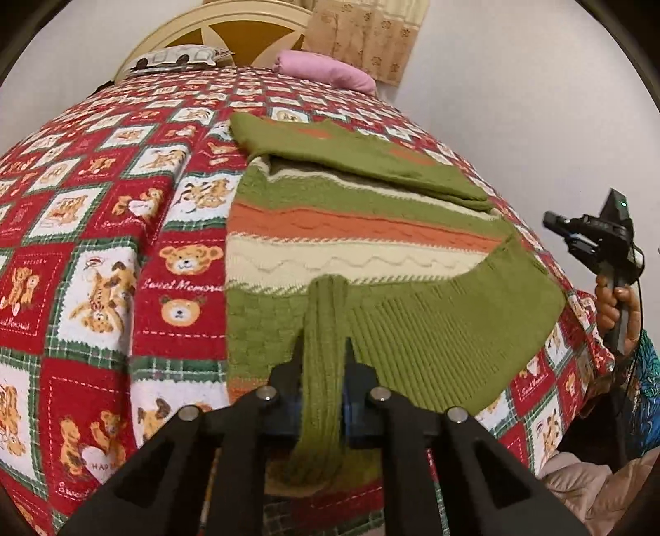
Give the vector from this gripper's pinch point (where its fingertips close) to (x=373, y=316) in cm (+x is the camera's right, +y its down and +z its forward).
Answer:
(3.0, -1.5, 1.4)

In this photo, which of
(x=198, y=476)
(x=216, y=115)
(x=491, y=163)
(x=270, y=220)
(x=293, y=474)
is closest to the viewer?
(x=198, y=476)

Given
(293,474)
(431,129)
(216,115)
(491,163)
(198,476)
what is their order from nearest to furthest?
(198,476) → (293,474) → (216,115) → (491,163) → (431,129)

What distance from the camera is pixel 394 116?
788 mm

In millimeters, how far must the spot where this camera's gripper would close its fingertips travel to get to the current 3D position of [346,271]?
54

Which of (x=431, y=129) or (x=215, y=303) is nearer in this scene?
(x=215, y=303)

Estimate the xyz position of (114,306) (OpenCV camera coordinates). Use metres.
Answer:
(-0.126, 0.015, 0.115)

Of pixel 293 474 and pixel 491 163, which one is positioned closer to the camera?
pixel 293 474

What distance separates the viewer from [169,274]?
0.131 meters

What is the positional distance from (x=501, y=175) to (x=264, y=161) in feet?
5.715

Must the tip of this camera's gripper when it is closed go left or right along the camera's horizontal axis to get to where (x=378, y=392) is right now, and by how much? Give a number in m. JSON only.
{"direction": "right", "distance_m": 0.019}

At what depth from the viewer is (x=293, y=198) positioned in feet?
0.637

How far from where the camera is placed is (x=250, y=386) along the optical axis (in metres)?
0.102

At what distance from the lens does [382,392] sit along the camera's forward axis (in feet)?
0.251

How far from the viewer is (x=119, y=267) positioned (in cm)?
12.8

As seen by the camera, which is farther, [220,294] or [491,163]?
[491,163]

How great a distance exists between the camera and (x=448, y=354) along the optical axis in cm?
13.8

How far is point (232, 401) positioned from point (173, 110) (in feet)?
1.621

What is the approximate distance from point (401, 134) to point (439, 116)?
1.750 metres

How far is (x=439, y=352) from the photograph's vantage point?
0.138 meters

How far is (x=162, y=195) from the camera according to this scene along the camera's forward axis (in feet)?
0.618

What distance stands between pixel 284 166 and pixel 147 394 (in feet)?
0.703

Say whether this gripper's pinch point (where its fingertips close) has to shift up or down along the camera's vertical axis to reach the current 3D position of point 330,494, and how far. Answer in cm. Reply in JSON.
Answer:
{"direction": "down", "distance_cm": 6.0}

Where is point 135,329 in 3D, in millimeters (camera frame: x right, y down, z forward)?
(-96, 25, 103)

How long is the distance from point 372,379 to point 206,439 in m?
0.060

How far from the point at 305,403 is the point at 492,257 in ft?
0.836

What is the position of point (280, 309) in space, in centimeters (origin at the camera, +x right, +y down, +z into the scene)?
(-2.2, 1.4, 13.2)
